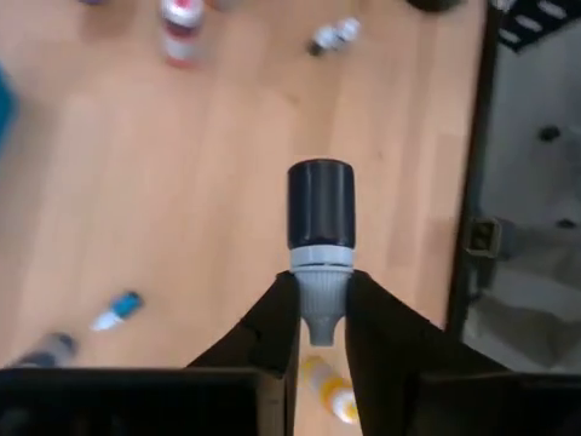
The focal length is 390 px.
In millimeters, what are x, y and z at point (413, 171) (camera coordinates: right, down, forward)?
(156, -59, 504)

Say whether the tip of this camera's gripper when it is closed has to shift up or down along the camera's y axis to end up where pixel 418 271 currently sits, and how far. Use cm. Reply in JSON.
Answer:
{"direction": "down", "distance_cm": 4.8}

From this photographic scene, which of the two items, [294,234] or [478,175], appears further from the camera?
[478,175]

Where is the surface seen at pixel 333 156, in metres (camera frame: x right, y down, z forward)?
(0.051, -0.072, 0.468)

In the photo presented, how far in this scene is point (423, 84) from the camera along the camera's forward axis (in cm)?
51.5

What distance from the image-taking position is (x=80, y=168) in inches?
14.96

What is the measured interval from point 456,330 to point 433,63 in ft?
1.142

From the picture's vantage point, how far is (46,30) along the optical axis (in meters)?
0.376

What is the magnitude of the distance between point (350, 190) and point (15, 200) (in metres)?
0.372

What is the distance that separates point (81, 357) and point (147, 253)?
0.385ft

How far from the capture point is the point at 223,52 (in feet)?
1.414

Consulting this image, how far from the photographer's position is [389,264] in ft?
1.593

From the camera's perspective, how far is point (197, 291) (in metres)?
0.410

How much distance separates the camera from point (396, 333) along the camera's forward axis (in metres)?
0.070

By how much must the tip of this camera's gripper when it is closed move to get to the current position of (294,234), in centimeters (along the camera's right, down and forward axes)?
(-0.6, -1.6, 0.0)

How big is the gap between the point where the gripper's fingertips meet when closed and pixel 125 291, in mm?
331

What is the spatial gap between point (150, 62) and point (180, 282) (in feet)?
0.763

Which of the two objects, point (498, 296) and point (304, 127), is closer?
point (304, 127)

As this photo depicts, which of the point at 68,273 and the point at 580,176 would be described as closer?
the point at 68,273

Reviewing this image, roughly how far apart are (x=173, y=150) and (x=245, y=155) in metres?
0.077

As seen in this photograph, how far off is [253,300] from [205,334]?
0.062 meters

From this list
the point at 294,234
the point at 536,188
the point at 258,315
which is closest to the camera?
the point at 258,315

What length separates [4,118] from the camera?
1.160ft

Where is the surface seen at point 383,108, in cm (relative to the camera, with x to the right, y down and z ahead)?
(11.5, -13.7, 49.3)

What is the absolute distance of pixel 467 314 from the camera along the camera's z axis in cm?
50.1

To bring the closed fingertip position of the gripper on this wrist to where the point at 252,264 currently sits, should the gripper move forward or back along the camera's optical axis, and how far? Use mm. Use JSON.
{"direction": "forward", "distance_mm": 320}

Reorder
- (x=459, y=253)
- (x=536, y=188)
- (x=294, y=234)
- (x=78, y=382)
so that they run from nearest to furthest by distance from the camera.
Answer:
(x=78, y=382)
(x=294, y=234)
(x=459, y=253)
(x=536, y=188)
